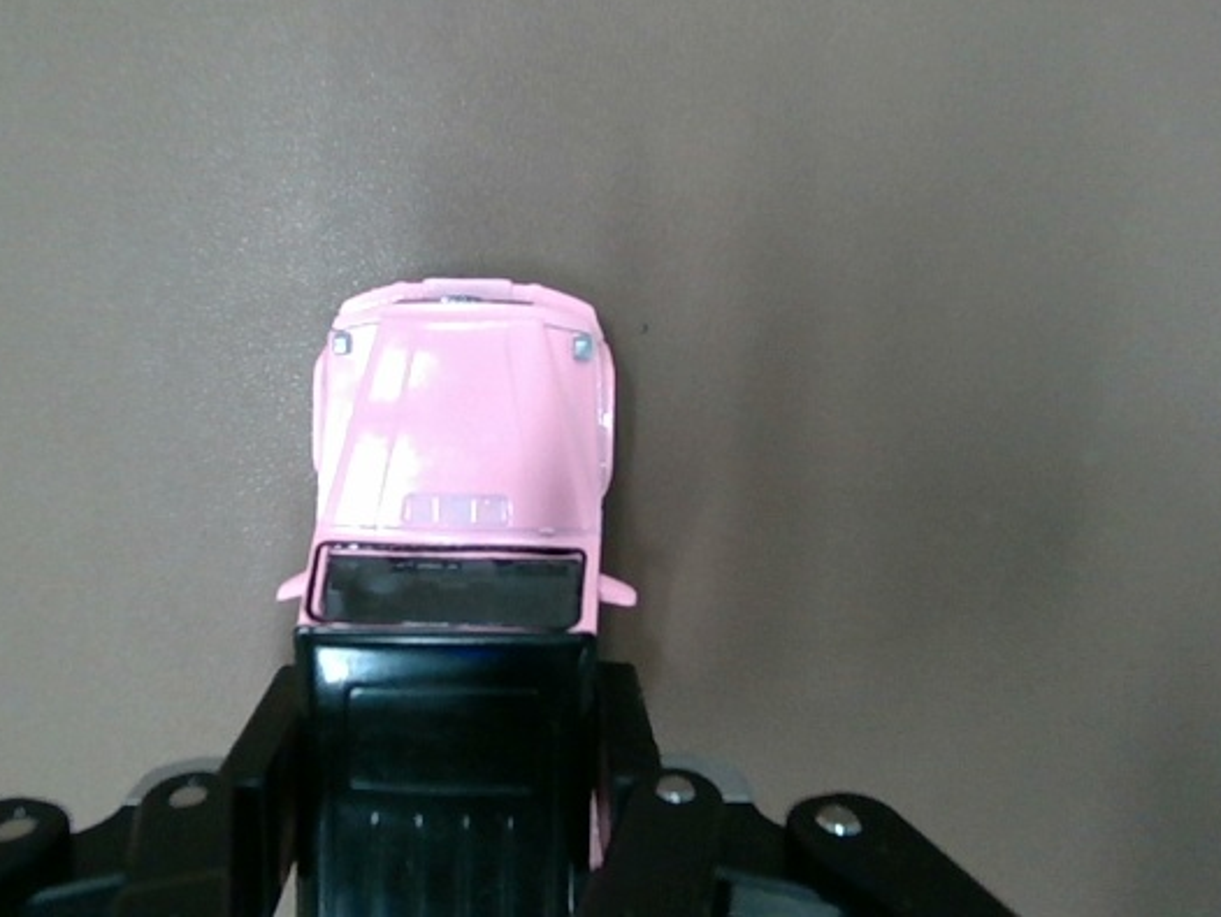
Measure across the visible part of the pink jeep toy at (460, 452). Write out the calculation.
Physical span ≈ 5.7 cm
Edge pixels: (456, 627), (465, 279)
Span in pixels = sqrt((465 - 456)^2 + (627 - 279)^2) = 348 px
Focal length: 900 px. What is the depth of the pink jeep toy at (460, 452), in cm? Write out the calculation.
Depth = focal length * physical span / span in pixels = 900 * 5.7 / 348 = 14.7 cm
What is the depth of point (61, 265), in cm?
17.4
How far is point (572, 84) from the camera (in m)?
0.171
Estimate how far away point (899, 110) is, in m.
0.169
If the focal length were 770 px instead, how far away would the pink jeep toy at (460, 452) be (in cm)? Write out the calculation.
Depth = focal length * physical span / span in pixels = 770 * 5.7 / 348 = 12.6 cm
